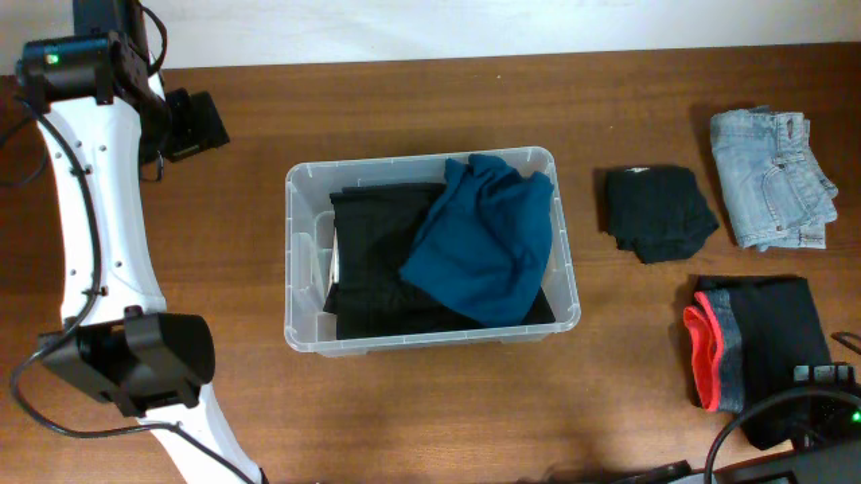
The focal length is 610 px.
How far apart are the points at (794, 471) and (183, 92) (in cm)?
67.2
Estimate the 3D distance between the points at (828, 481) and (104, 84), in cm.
61.7
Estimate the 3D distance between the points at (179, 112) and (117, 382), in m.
0.305
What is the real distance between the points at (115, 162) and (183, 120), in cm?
20.2
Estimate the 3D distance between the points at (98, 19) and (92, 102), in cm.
11.9
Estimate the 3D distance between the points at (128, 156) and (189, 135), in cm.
17.2
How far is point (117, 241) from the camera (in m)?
0.474
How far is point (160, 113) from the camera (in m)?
0.612
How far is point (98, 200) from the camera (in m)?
0.475
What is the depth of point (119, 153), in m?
0.491
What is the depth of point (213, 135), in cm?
69.5
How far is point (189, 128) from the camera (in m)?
0.673
